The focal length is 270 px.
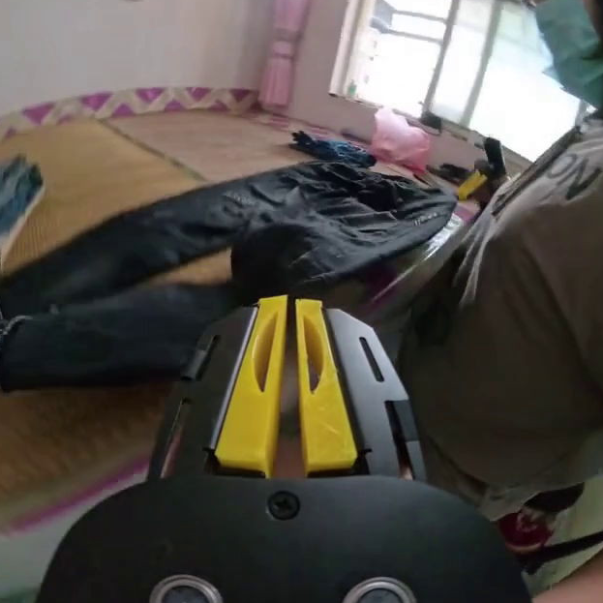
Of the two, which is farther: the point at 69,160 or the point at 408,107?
the point at 408,107

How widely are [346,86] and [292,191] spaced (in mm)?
2079

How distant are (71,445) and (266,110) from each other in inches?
124.72

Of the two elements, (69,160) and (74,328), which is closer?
(74,328)

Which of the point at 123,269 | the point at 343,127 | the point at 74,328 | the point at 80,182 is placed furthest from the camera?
the point at 343,127

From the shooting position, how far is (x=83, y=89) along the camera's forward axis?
1244 mm

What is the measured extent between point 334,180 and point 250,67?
2399mm

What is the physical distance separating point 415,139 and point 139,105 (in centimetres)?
216.3

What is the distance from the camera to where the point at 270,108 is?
95.69 inches

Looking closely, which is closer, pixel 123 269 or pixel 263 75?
pixel 123 269

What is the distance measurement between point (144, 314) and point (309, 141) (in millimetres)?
1200

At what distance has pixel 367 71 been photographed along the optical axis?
6.070ft

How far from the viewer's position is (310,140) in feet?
3.88

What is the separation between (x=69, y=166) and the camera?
0.66 m

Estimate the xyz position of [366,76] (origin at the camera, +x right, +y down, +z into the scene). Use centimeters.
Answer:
(58.8, -196.2, 188.3)

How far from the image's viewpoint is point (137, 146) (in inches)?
34.99

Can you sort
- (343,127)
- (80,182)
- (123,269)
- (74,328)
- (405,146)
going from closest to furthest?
(74,328) → (123,269) → (80,182) → (405,146) → (343,127)

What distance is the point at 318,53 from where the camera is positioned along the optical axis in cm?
188.2

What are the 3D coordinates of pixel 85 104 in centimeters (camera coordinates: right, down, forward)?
(-161.9, -149.0, 132.8)

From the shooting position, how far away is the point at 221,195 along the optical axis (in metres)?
0.64

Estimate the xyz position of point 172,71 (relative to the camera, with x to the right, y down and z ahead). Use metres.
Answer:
(-1.081, -1.961, 1.668)

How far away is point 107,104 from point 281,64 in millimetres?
1602

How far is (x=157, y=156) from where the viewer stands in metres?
0.82
